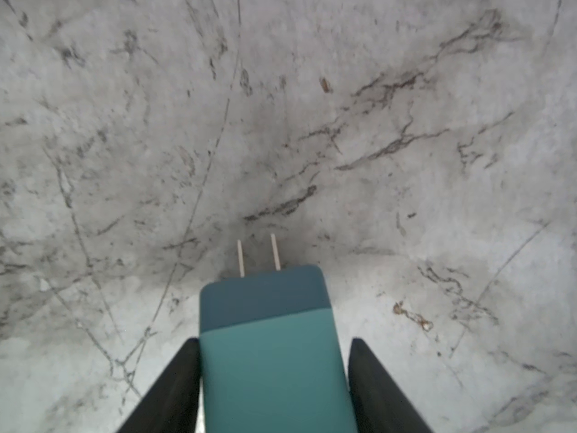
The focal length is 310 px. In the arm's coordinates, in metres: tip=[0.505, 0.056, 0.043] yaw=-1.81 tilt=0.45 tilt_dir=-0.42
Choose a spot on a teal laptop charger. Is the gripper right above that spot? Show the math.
Teal laptop charger: pixel (271, 370)
Where the gripper would land: (278, 360)
Gap right in the image ≈ -0.003 m
Gap up in the image ≈ 0.007 m (as if seen from straight overhead; perspective puts the point's pixel below the landing spot)
Image right, in the arm's axes = (cos(yaw), sin(yaw)) = (cos(-1.81), sin(-1.81)) = (-0.237, -0.972)
Image up, in the arm's axes = (-sin(yaw), cos(yaw)) = (0.972, -0.237)
Move = gap right × image right + gap up × image up = -0.003 × (-0.237, -0.972) + 0.007 × (0.972, -0.237) = (0.008, 0.001) m
Target = tip + move = (0.505, 0.056) + (0.008, 0.001) = (0.513, 0.057) m
Distance to move = √(0.008² + 0.001²) = 0.008 m
Lined up (within 0.02 m)? 0.008 < 0.02, so yes
